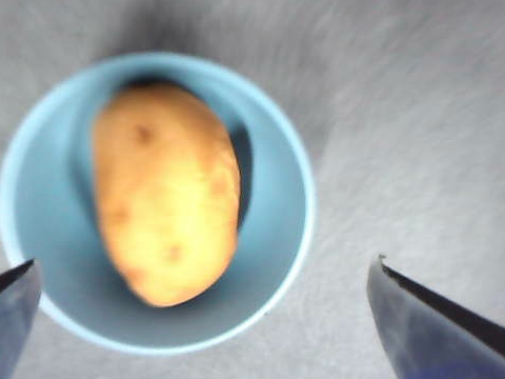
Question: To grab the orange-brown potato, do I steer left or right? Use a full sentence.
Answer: Relative to the gripper, the orange-brown potato is on the left.

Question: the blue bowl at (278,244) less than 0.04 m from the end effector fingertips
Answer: No.

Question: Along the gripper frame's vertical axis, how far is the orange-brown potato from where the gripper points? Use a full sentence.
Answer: To line the gripper up with the orange-brown potato in its own frame, it must move 0.003 m up.

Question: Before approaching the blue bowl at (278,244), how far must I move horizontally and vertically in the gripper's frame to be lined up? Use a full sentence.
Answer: The alignment correction needed for the blue bowl at (278,244) in the tool frame is 0.029 m right and 0.029 m down.

